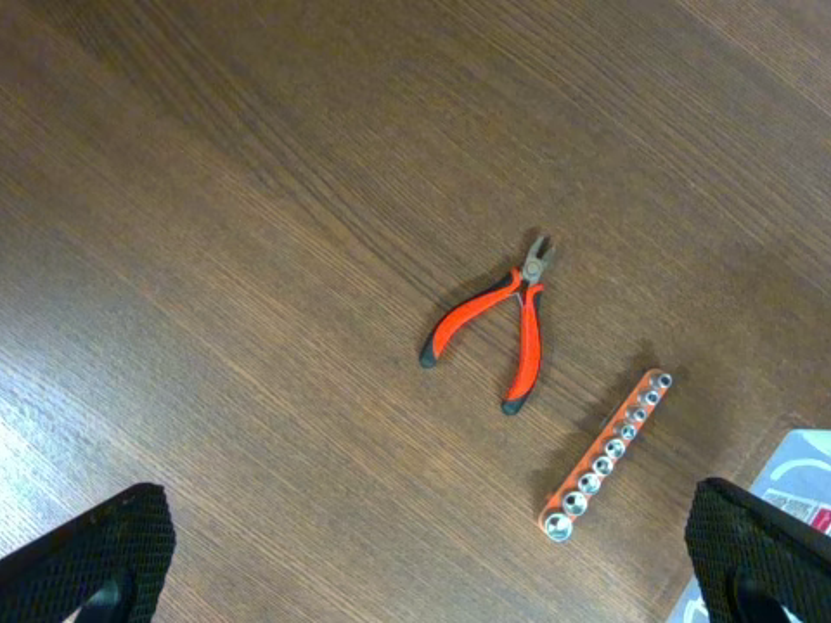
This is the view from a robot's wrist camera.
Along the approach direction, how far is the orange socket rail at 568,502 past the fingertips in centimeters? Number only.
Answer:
17.8
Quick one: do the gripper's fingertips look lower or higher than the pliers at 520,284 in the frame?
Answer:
lower
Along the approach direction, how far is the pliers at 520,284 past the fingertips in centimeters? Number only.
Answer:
25.2
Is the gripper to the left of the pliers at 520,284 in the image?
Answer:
yes
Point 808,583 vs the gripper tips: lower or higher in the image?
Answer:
lower
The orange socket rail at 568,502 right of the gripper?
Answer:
yes
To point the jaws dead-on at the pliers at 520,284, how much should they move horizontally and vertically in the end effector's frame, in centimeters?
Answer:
5.3 to the right, 6.6 down
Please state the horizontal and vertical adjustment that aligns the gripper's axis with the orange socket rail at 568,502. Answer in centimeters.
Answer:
7.9 to the right, 17.4 down
